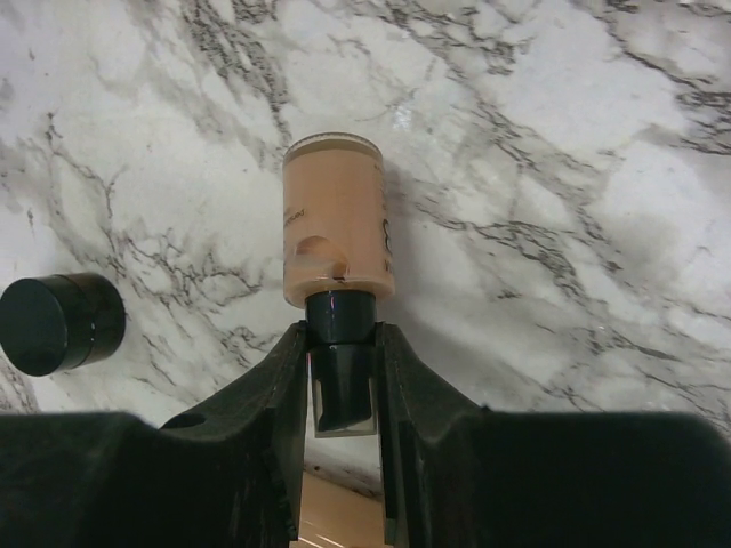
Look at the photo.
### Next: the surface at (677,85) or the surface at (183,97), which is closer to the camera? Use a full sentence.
Comparing how far the surface at (677,85) and the surface at (183,97) are from the camera, the nearer is the surface at (677,85).

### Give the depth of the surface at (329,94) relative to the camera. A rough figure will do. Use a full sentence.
From the viewpoint of this photo, the surface at (329,94) is 0.18 m away.

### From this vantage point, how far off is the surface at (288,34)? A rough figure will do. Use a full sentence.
Looking through the camera, the surface at (288,34) is about 0.18 m away.

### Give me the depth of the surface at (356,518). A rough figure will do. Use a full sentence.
The range from the camera to the surface at (356,518) is 0.17 m.

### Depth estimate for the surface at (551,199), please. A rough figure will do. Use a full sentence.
Along the camera's viewing axis, the surface at (551,199) is 0.16 m out.

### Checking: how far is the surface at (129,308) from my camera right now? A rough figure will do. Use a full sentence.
The depth at the surface at (129,308) is 0.22 m.

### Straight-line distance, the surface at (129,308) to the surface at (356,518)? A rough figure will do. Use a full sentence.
A string stretched from the surface at (129,308) to the surface at (356,518) would measure 0.15 m.

